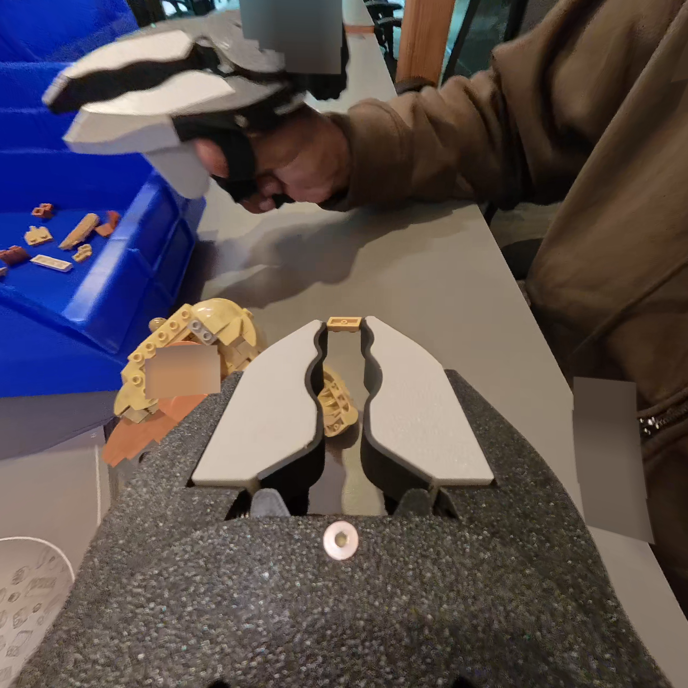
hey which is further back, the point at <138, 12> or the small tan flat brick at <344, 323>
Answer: The point at <138, 12>
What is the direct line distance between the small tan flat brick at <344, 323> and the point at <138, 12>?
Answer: Roughly 341.3 cm
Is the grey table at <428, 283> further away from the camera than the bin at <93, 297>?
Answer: Yes
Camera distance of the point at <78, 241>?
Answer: Roughly 24.5 cm
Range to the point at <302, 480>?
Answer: Roughly 7.3 cm
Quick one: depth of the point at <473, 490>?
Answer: Roughly 6.1 cm
